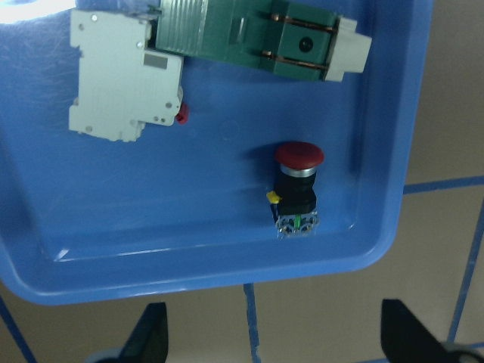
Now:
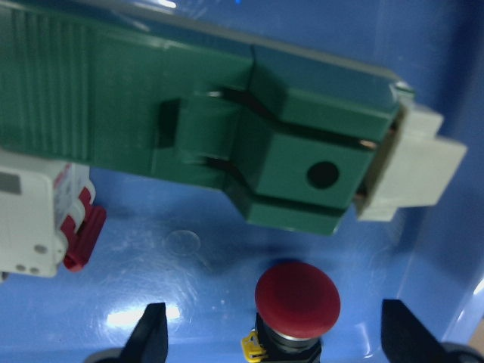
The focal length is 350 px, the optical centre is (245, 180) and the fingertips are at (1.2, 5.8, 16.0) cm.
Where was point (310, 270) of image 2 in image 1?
[304, 143]
